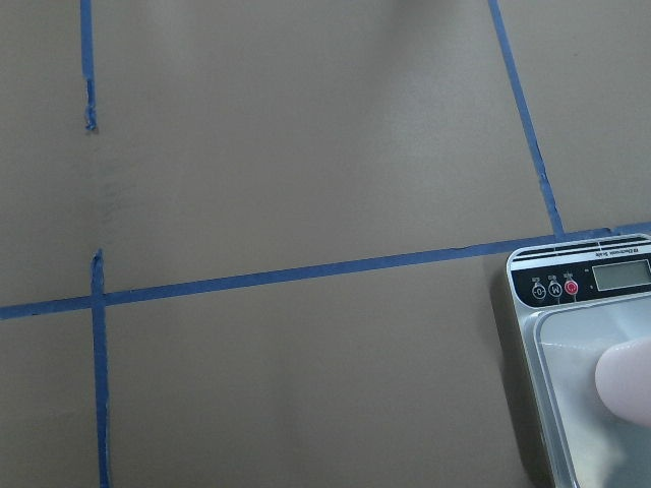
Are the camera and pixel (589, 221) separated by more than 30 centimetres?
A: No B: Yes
B: Yes
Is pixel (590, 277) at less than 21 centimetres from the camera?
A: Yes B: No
B: No
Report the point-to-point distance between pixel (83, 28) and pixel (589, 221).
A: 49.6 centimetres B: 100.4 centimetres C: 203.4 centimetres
A: 49.6 centimetres
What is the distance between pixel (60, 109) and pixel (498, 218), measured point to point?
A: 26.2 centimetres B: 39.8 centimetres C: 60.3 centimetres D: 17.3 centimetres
B: 39.8 centimetres
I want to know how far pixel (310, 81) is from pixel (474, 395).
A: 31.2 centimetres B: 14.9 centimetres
A: 31.2 centimetres
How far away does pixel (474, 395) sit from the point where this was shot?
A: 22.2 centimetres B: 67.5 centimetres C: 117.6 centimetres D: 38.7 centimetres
D: 38.7 centimetres
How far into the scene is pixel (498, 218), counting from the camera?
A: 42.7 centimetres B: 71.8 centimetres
A: 42.7 centimetres
